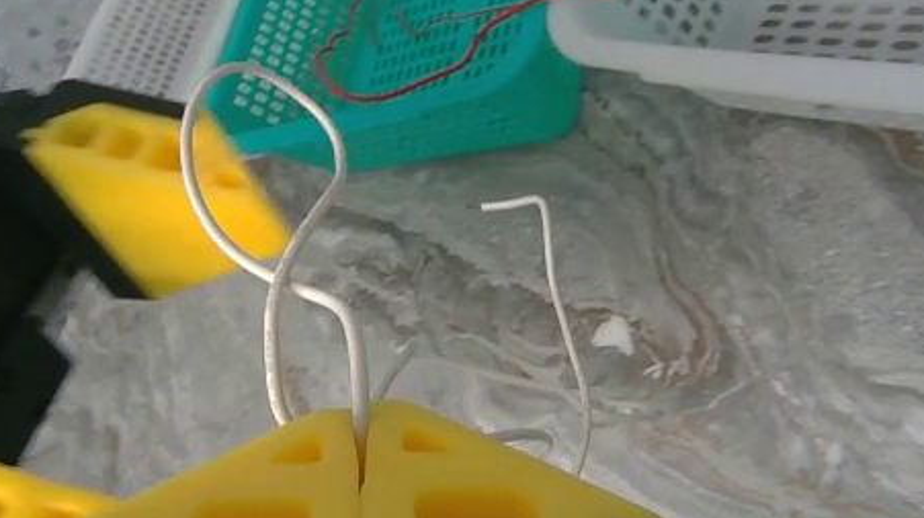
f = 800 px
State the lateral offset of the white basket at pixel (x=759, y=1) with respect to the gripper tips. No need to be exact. right: 21 centimetres
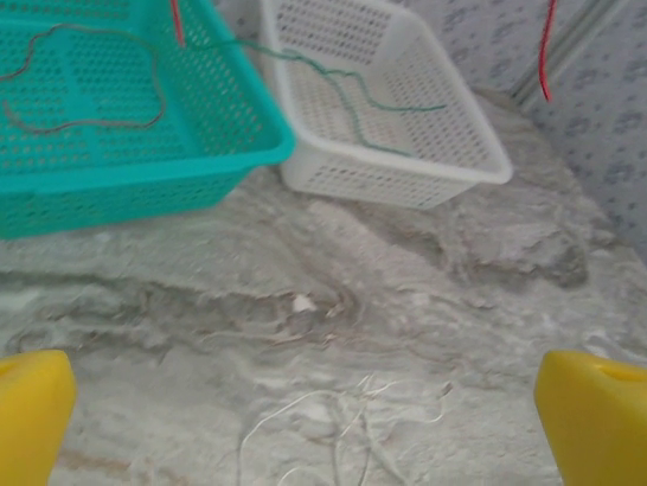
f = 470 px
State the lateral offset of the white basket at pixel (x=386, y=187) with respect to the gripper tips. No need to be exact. right: 9 centimetres
